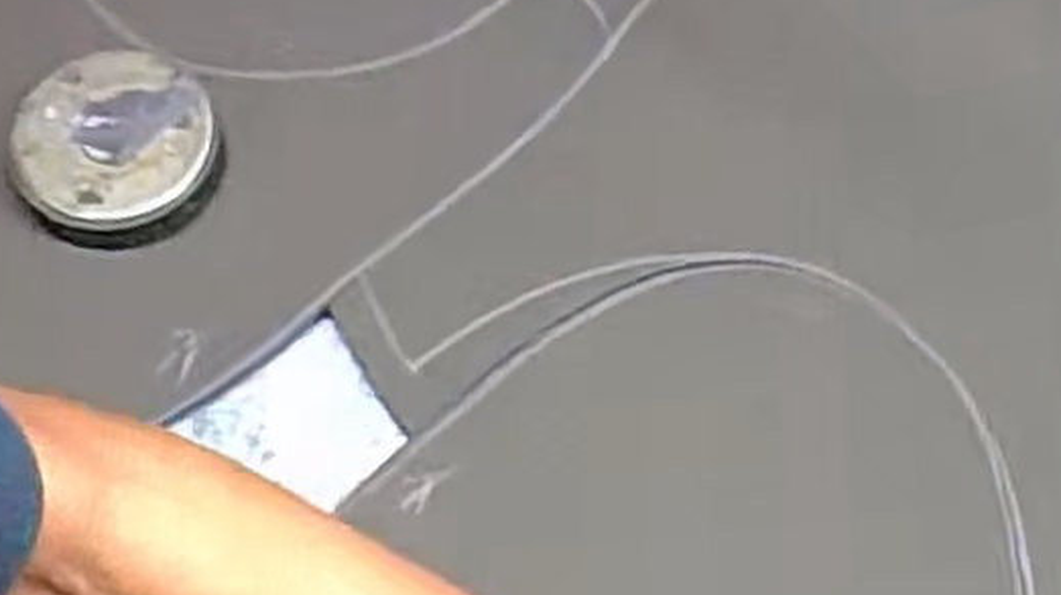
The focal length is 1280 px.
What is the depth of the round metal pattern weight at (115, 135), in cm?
49.2
